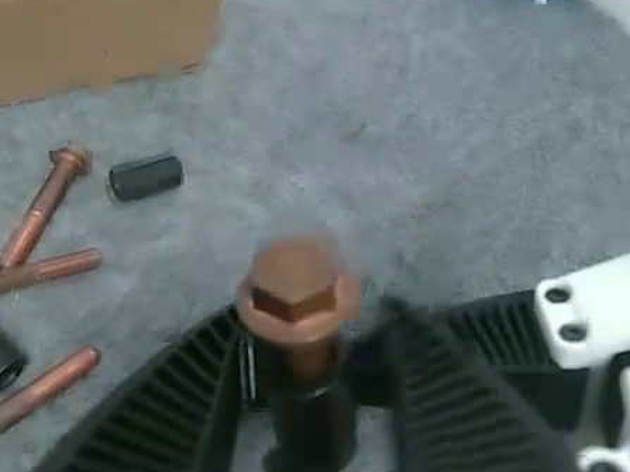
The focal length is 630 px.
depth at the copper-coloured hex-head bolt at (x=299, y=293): 10.3 cm
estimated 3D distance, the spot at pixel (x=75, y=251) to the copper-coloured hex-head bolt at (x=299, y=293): 22.2 cm
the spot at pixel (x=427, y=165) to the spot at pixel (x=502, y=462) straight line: 34.4 cm
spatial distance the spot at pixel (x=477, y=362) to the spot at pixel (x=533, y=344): 5.3 cm
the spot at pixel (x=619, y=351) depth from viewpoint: 13.8 cm
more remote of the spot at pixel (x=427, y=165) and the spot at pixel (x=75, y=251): the spot at pixel (x=427, y=165)
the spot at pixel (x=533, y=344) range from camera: 14.8 cm
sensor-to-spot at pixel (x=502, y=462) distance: 8.3 cm
